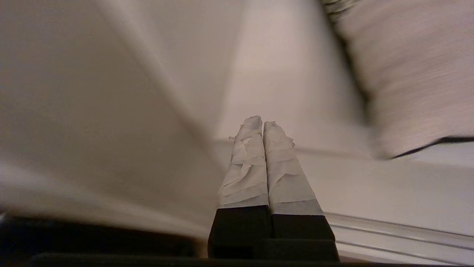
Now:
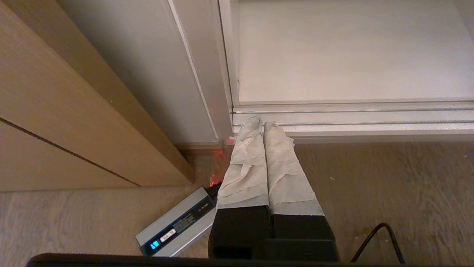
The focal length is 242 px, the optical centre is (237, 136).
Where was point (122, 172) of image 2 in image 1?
out of view
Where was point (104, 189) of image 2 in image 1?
out of view
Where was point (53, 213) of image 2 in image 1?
out of view
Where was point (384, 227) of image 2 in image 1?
out of view
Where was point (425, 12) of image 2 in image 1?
out of view
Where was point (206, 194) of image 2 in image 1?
out of view
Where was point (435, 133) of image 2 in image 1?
out of view
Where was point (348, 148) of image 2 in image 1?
out of view
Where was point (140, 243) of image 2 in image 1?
out of view
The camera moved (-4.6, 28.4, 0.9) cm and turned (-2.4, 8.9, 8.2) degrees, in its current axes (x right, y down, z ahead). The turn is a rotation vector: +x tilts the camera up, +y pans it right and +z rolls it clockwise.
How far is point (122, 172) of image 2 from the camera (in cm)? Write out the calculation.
Same point in image 1: out of view, so can't triangulate
Depth by eye ≈ 54.2 cm
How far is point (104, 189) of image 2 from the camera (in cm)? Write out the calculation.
Same point in image 1: out of view, so can't triangulate
Depth by eye ≈ 66.3 cm
